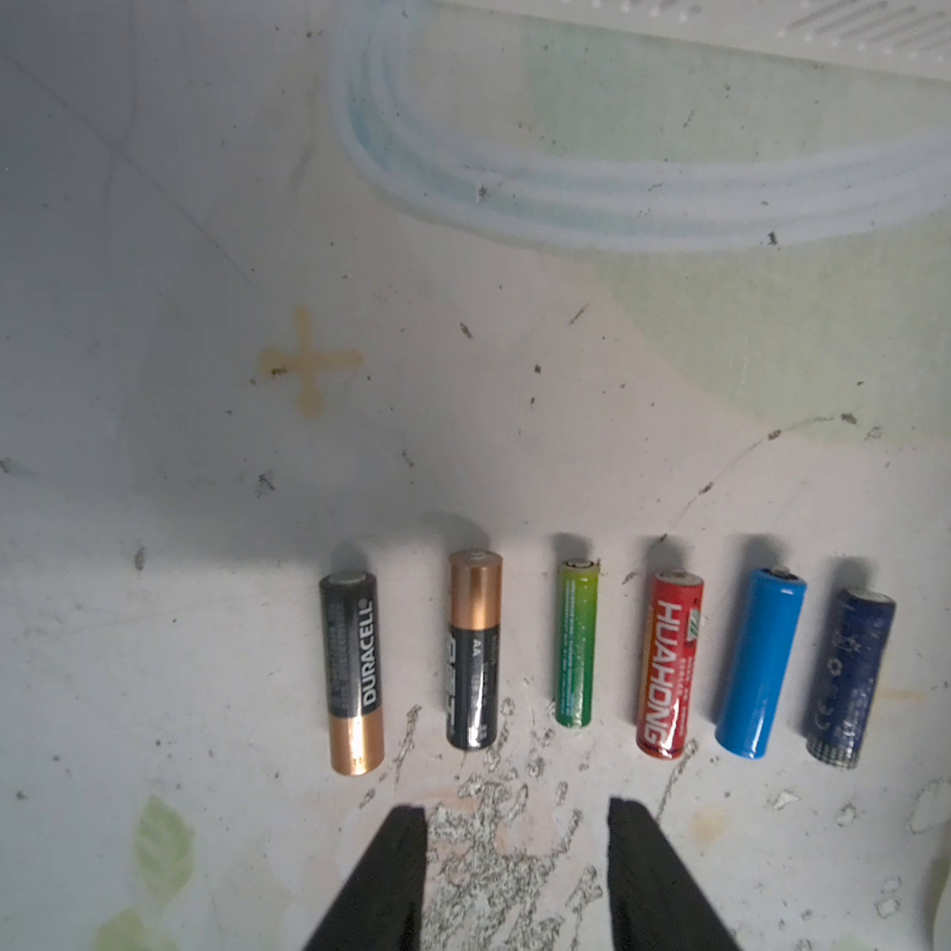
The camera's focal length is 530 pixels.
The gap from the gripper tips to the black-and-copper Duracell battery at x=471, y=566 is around 0.051 m.
